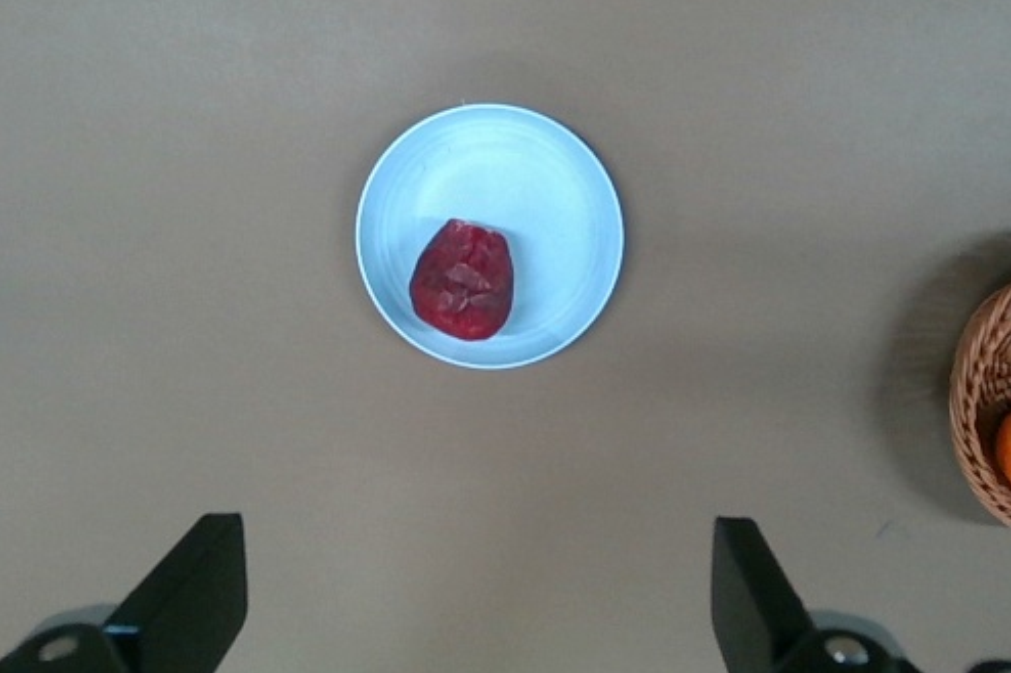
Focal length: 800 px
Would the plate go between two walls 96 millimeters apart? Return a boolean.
false
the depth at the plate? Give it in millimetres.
approximately 603 millimeters
